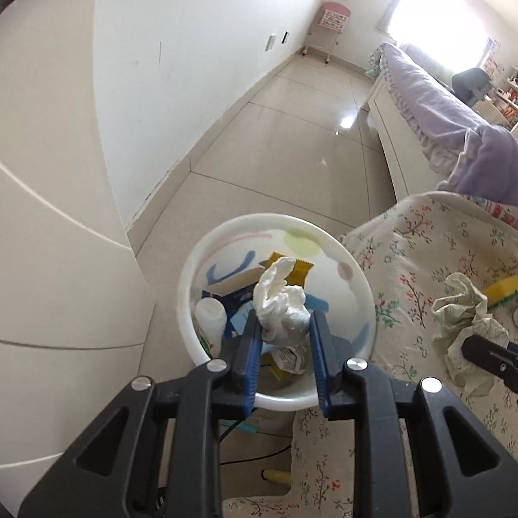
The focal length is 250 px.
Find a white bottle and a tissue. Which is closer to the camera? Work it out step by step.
White bottle: pixel (210, 311), depth ~ 24.5 cm
Tissue: pixel (284, 318), depth ~ 11.0 cm
Depths: 11.0 < 24.5
Closer: tissue
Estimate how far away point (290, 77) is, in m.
1.41
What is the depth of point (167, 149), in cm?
48.8
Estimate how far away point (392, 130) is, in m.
0.97
